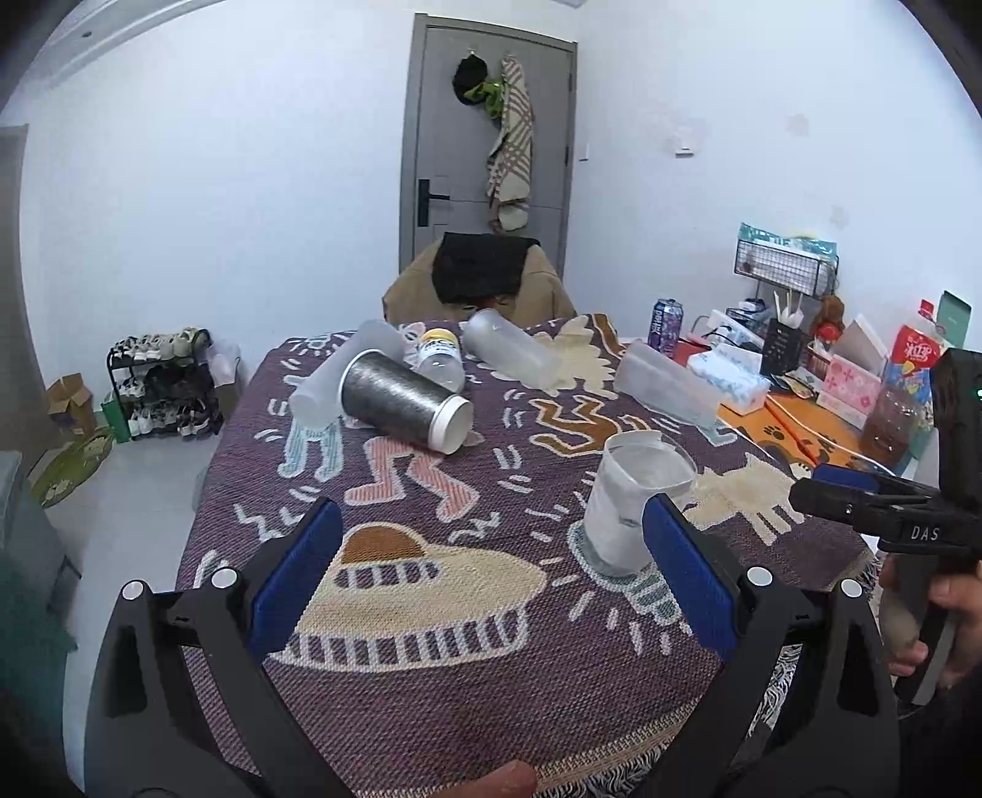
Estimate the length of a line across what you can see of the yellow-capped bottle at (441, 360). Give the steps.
Real span: about 6.0 cm
Edges: (416, 365), (460, 357)
Apparent span = sqrt((460 - 416)^2 + (365 - 357)^2) = 45 px
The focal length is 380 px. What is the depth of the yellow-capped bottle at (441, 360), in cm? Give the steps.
Distance = focal length * real span / apparent span = 380 * 6.0 / 45 = 50.7 cm
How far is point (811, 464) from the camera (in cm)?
40.1
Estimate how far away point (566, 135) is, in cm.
165.7
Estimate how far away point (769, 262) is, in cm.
70.7
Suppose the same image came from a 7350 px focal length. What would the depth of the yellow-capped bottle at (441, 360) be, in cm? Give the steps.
Distance = focal length * real span / apparent span = 7350 * 6.0 / 45 = 980.0 cm
